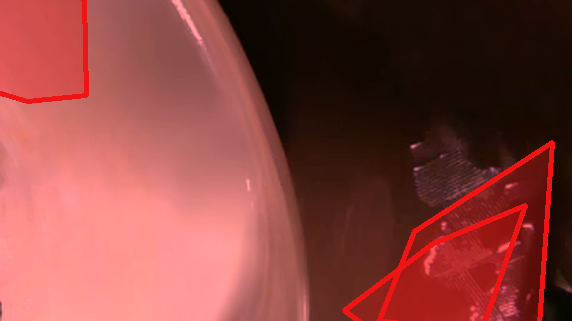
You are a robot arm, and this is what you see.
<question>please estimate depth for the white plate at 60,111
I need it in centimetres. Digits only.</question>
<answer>11.1</answer>
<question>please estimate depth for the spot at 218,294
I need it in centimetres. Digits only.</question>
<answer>12.0</answer>
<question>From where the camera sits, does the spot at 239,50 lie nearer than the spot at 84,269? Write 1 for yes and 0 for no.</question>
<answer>1</answer>
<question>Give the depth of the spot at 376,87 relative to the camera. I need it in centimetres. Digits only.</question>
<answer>9.2</answer>
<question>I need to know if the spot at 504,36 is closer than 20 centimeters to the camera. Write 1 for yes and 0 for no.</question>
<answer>1</answer>
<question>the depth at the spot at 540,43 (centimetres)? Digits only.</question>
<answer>8.2</answer>
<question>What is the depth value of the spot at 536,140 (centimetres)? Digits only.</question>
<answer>8.9</answer>
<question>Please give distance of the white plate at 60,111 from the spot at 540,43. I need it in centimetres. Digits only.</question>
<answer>8.9</answer>
